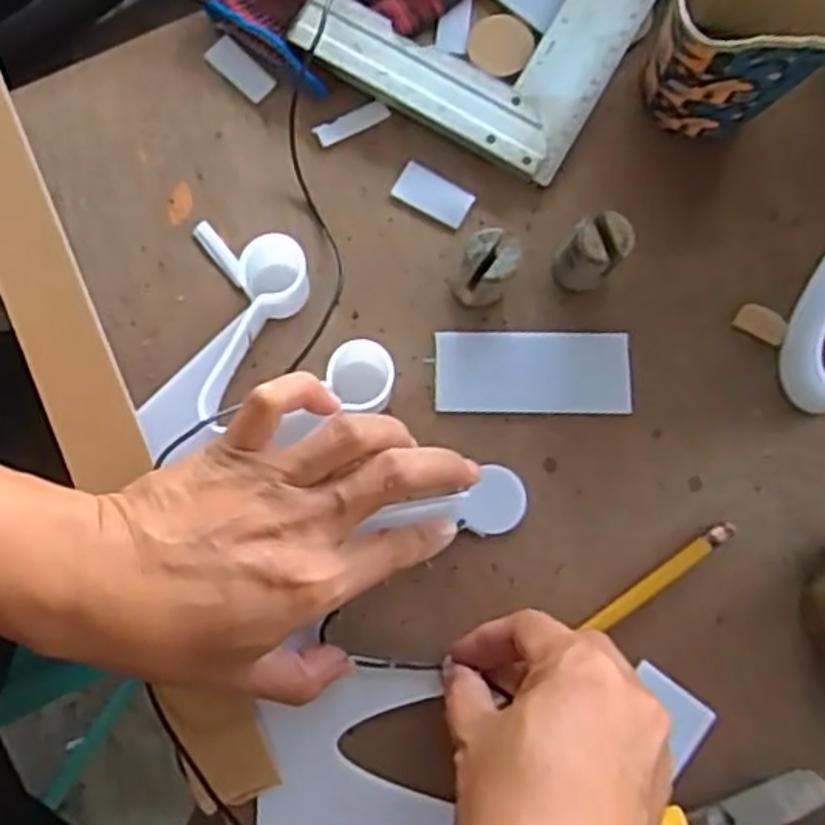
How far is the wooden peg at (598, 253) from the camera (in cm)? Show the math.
Edge pixels: (626, 218), (558, 286)
Actual span ≈ 4.5 cm
Span in pixels = √((626 − 558)² + (286 − 218)²) = 96 px
Focal length ≈ 880 px
Depth = focal length × actual span ÷ span in pixels = 880 × 4.5 ÷ 96 = 41.2 cm
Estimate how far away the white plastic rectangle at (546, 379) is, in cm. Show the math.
Edge pixels: (434, 374), (631, 374)
Actual span ≈ 9.6 cm
Span in pixels = 631 − 434 = 197 px
Depth = focal length × actual span ÷ span in pixels = 880 × 9.6 ÷ 197 = 42.9 cm
